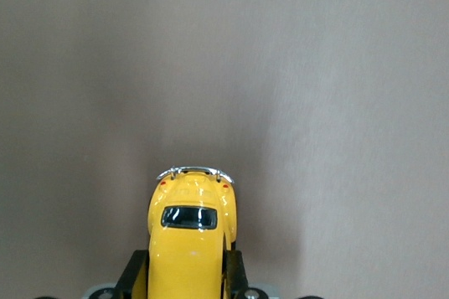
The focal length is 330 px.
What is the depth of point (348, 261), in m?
0.166
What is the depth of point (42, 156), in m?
0.184
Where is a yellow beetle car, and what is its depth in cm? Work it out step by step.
Location: (192, 209)
Endpoints: (149, 253), (224, 257)
Apparent span = √((224 - 149)² + (257 - 253)²) = 75 px
Real span ≈ 3.5 cm
Distance = focal length × real span / apparent span = 330 × 3.5 / 75 = 15.4 cm
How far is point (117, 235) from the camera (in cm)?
17.9
